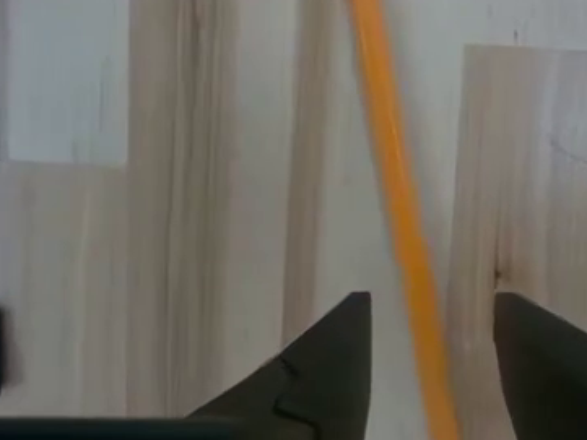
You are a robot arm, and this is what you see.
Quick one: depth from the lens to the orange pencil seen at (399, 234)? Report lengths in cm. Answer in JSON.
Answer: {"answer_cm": 13.4}
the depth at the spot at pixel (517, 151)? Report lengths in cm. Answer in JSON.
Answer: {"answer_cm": 12.8}
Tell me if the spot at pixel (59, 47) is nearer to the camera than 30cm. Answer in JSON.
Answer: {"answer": true}
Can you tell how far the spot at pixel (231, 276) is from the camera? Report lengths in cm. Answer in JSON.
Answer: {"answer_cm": 14.6}
